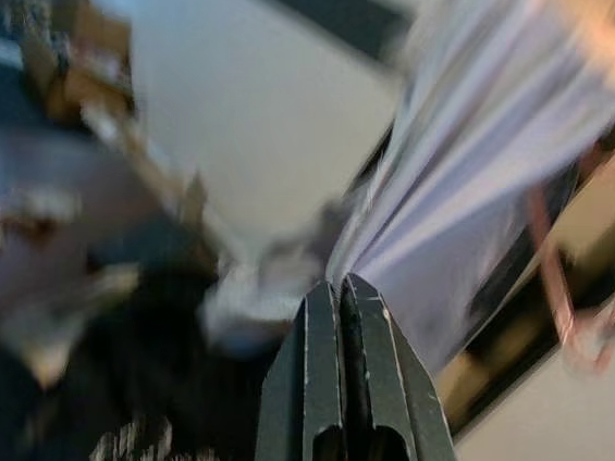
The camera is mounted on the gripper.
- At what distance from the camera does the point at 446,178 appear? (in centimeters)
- 12.6 cm
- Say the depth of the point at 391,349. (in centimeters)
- 7.6 cm
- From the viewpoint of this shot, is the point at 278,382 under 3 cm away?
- no
